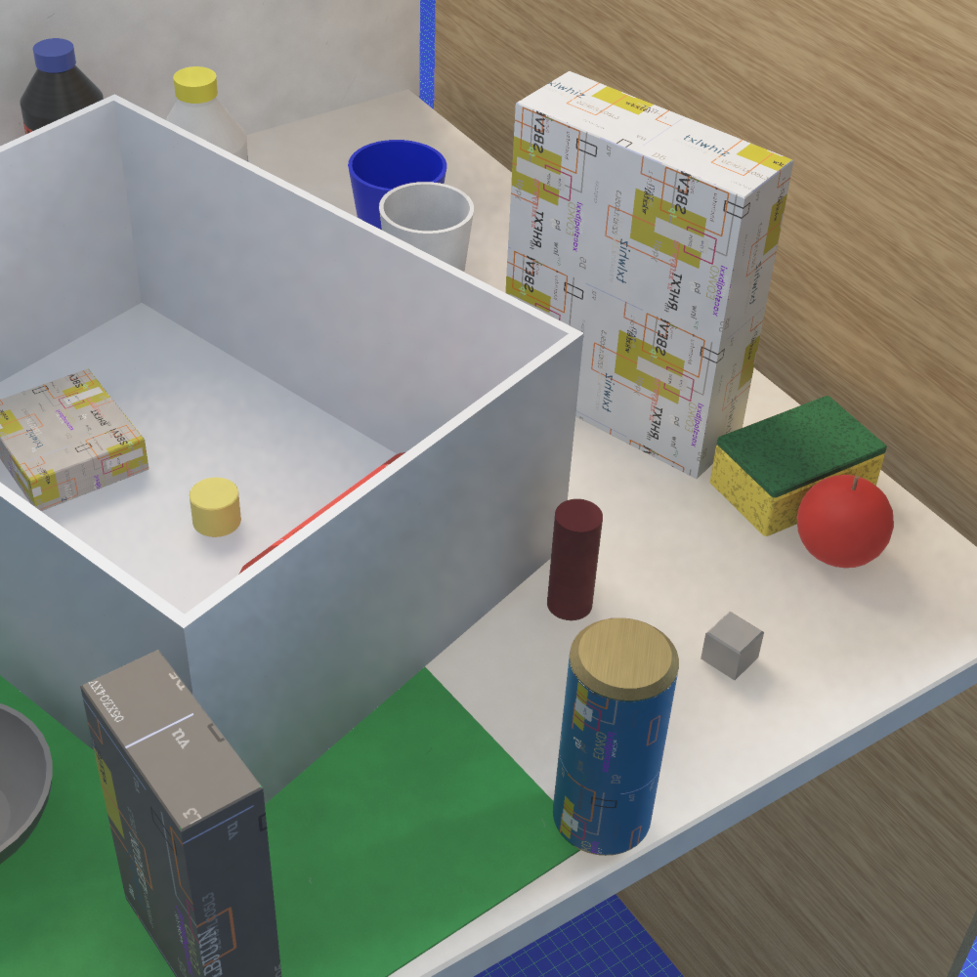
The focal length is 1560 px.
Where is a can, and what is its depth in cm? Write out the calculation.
Location: (614, 734)
Edge pixels: (560, 730), (664, 742)
Apparent size = √((664 − 560)² + (742 − 730)²) = 105 px
Actual size ≈ 5.2 cm
Depth = focal length × actual size / apparent size = 1560 × 5.2 / 105 = 77.3 cm
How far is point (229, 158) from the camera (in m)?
1.002
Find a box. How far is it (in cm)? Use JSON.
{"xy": [67, 440], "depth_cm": 100.5}
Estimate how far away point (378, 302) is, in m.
0.976
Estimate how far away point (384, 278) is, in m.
0.960
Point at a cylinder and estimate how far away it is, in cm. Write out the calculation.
Location: (215, 507)
Edge pixels: (212, 478), (218, 536)
Apparent size = √((218 − 212)² + (536 − 478)²) = 58 px
Actual size ≈ 3.7 cm
Depth = focal length × actual size / apparent size = 1560 × 3.7 / 58 = 99.5 cm
